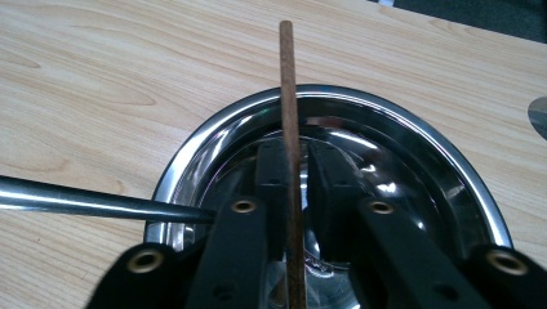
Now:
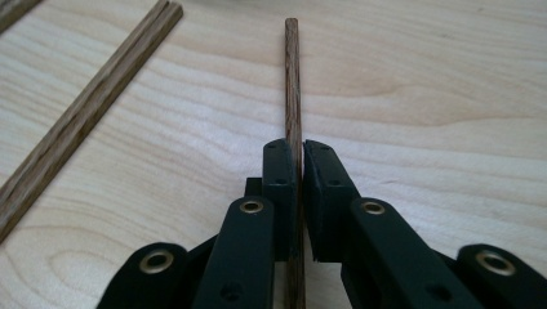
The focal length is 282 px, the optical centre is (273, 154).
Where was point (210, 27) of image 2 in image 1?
out of view
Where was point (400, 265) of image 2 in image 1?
on the gripper
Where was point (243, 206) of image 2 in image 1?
on the gripper
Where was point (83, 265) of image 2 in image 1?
out of view
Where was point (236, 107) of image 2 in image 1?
out of view
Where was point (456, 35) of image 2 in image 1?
out of view
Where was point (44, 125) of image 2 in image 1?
out of view
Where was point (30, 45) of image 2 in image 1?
out of view
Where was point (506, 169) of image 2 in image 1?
out of view
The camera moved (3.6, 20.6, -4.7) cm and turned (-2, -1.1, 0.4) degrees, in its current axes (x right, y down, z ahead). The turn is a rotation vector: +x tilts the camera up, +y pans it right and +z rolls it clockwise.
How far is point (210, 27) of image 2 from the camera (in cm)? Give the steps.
Same point in image 1: out of view, so can't triangulate
Depth ≈ 15.7 cm
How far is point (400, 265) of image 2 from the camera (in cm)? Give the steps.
Same point in image 1: it moves with the camera, so can't triangulate
Depth ≈ 5.3 cm
